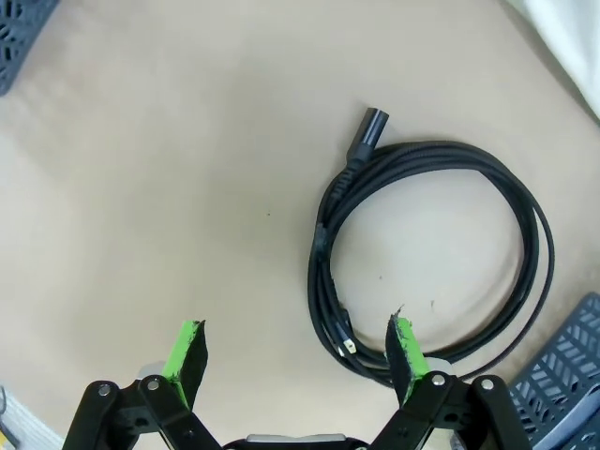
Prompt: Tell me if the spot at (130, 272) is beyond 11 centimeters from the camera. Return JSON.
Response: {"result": true}

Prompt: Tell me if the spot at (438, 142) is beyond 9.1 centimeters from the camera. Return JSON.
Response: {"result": true}

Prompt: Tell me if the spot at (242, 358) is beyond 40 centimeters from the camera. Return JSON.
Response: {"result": false}

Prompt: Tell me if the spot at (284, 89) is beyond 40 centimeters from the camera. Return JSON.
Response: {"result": false}

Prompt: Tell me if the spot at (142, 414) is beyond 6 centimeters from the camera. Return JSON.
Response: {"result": true}

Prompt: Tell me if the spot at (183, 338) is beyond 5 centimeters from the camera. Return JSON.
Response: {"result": true}

